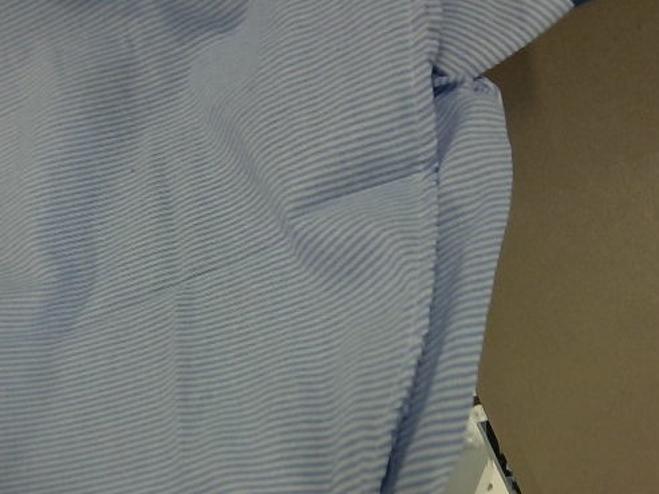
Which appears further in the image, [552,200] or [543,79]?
[552,200]

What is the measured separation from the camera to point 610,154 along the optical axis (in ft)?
0.945

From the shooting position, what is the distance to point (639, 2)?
10.34 inches

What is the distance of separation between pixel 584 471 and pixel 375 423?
243 millimetres

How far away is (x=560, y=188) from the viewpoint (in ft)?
0.975

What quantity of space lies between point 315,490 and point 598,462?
24.2 centimetres

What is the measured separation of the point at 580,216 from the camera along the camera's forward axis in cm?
30.1

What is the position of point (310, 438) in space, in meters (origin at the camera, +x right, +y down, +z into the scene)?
(-0.006, 0.060, 0.192)

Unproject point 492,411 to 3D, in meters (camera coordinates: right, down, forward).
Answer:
(0.092, 0.093, 0.352)

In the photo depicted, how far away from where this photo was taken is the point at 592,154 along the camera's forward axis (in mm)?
289

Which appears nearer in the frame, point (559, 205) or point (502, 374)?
point (559, 205)

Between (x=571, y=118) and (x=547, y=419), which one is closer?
(x=571, y=118)

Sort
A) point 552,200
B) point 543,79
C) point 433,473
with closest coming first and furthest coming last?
point 433,473, point 543,79, point 552,200

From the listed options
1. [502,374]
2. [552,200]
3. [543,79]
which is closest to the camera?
[543,79]

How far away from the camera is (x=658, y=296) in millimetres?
314

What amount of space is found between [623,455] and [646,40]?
0.744ft

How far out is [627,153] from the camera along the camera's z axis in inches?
11.30

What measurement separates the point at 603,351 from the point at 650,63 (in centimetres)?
14.6

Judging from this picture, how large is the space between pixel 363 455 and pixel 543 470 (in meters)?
0.235

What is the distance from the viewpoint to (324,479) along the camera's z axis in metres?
0.182

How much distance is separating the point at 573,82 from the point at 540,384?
0.532 feet

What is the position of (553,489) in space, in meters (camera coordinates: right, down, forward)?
(0.134, 0.145, 0.370)

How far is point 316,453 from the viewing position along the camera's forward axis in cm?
18.9
